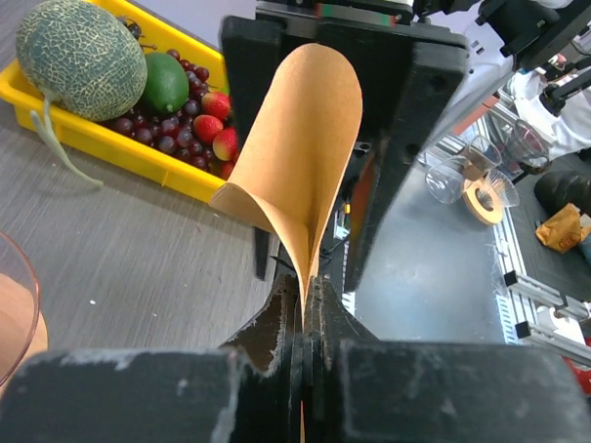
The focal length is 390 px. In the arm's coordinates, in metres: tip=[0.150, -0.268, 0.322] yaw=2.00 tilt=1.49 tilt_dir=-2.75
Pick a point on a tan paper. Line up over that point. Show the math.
Tan paper: pixel (280, 189)
Spot straight below the gripper: (160, 411)
Error right in the picture ≈ -0.026 m, ignoring height (the point only appears right of the landing spot because of the viewpoint)
Error up in the picture ≈ 0.013 m
Picture right, in the arm's axes = (cos(yaw), sin(yaw)) = (cos(2.00), sin(2.00)) = (-0.416, 0.909)
Picture up, in the arm's axes = (-sin(yaw), cos(yaw)) = (-0.909, -0.416)
Move = error right × picture right + error up × picture up = -0.026 × (-0.416, 0.909) + 0.013 × (-0.909, -0.416) = (-0.001, -0.029) m
Goal = tip + move = (0.150, -0.268) + (-0.001, -0.029) = (0.149, -0.297) m
Distance to move = √((-0.001)² + (-0.029)²) = 0.029 m
Already lined up (within 0.02 m)? 0.029 ≥ 0.02, so no
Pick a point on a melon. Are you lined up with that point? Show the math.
Melon: pixel (79, 56)
Spot straight below the gripper: (160, 411)
Error right in the picture ≈ -0.161 m
Error up in the picture ≈ 0.279 m
Picture right, in the arm's axes = (cos(yaw), sin(yaw)) = (cos(2.00), sin(2.00)) = (-0.416, 0.909)
Picture up, in the arm's axes = (-sin(yaw), cos(yaw)) = (-0.909, -0.416)
Move = error right × picture right + error up × picture up = -0.161 × (-0.416, 0.909) + 0.279 × (-0.909, -0.416) = (-0.187, -0.262) m
Goal = tip + move = (0.150, -0.268) + (-0.187, -0.262) = (-0.037, -0.530) m
Distance to move = √((-0.187)² + (-0.262)²) = 0.322 m
Lined up (within 0.02 m)? 0.322 ≥ 0.02, so no
